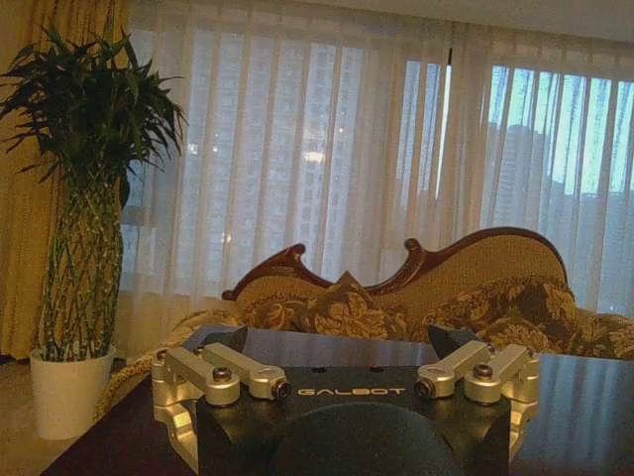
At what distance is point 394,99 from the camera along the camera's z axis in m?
2.503

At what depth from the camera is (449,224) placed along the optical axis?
2581 mm

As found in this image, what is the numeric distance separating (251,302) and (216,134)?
48.32 inches

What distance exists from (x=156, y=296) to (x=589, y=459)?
2.505 m

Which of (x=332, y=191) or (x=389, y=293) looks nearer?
(x=389, y=293)

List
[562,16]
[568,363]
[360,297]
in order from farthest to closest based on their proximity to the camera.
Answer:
[562,16] → [360,297] → [568,363]

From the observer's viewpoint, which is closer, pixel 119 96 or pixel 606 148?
pixel 119 96

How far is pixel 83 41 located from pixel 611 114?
334.9 cm

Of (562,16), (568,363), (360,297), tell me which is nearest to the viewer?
(568,363)

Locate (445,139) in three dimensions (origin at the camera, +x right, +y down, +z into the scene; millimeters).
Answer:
(826, -681, 2546)

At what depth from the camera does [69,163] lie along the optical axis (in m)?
1.646

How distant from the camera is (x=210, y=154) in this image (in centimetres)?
247.0

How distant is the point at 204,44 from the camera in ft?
7.988

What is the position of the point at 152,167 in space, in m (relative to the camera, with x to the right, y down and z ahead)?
(-1.050, -0.480, 2.444)

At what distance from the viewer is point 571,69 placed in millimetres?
2563

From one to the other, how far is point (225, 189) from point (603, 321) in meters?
2.091

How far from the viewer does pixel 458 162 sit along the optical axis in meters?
2.560

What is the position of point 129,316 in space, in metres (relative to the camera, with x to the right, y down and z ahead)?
(-1.213, 0.470, 2.482)

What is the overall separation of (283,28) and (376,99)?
74.0 centimetres

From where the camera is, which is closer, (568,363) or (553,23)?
(568,363)

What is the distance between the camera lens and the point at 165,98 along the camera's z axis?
1749 mm

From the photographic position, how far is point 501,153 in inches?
101.28

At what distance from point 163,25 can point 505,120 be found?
227.8 cm
